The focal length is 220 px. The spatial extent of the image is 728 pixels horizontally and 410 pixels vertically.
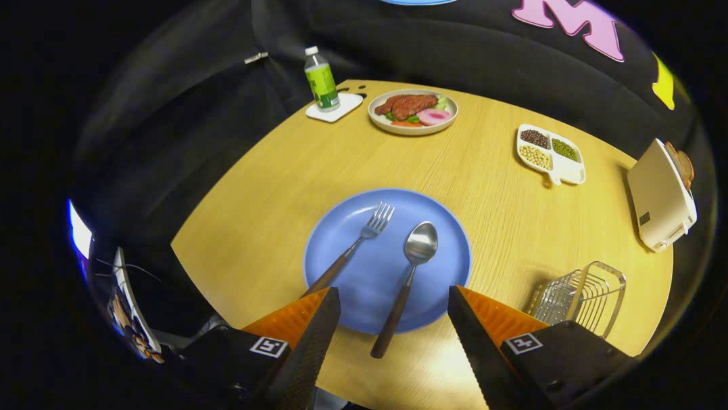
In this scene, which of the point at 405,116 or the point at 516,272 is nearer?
the point at 516,272

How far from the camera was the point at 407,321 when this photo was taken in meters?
0.203

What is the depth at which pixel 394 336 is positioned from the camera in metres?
0.206

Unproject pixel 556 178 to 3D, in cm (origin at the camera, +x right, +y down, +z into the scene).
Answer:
(32.3, -5.5, 26.8)

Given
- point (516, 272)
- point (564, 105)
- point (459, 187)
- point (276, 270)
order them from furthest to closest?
1. point (564, 105)
2. point (459, 187)
3. point (276, 270)
4. point (516, 272)

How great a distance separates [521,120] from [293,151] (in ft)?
1.821

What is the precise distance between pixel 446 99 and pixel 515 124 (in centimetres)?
18.5

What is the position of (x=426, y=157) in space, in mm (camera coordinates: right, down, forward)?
(109, -97, 372)

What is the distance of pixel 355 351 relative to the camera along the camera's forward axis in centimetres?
20.3

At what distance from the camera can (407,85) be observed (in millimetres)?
605

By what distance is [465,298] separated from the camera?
0.382ft

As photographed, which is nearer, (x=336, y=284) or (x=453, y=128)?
(x=336, y=284)

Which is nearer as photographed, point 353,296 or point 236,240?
point 353,296

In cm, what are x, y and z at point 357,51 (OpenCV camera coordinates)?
(-5.0, -62.3, 60.3)

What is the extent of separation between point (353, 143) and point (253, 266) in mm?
321

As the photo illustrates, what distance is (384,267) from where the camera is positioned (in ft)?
0.843

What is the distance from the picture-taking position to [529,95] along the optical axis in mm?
445

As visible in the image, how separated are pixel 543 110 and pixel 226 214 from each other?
889mm

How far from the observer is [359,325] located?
0.677 ft

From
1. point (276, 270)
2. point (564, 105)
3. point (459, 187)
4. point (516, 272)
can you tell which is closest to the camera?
point (516, 272)

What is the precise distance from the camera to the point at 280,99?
2.790 ft

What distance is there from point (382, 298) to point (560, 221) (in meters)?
0.290

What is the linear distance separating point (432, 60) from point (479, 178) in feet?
1.670
